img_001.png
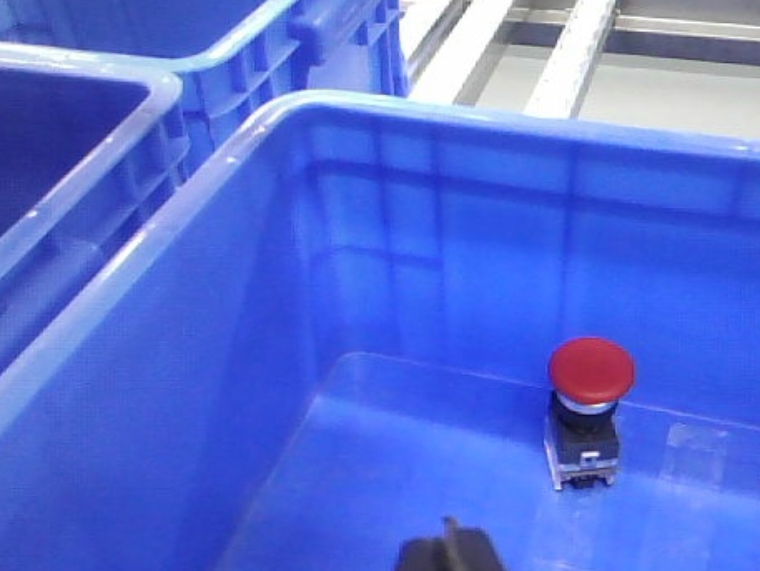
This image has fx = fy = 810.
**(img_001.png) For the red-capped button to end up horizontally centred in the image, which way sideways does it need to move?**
left

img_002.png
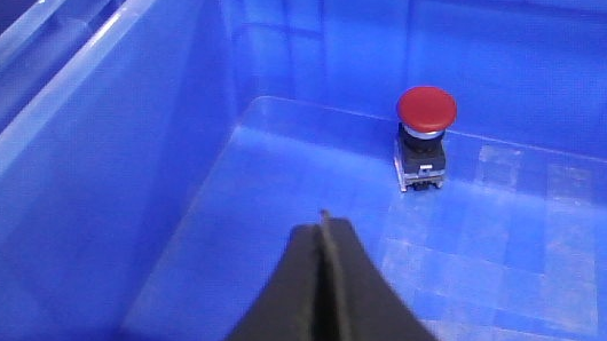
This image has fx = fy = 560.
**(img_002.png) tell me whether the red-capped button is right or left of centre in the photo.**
right

